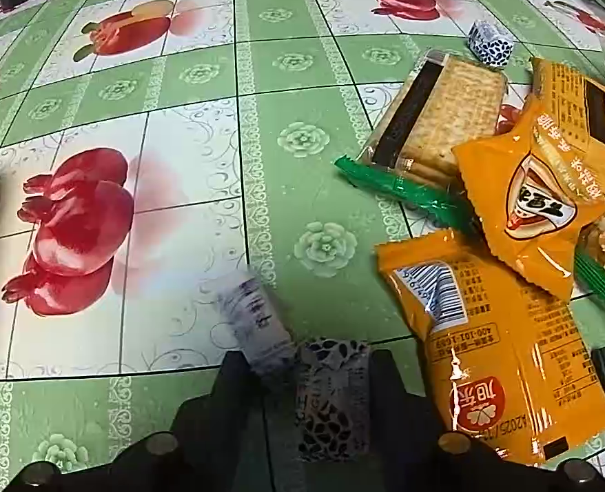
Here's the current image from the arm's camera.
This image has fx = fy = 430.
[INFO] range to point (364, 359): 11.4 centimetres
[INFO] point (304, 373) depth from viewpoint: 11.2 centimetres
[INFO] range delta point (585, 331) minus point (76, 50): -12.1 centimetres
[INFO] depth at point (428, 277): 13.0 centimetres
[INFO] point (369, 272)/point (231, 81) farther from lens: point (231, 81)
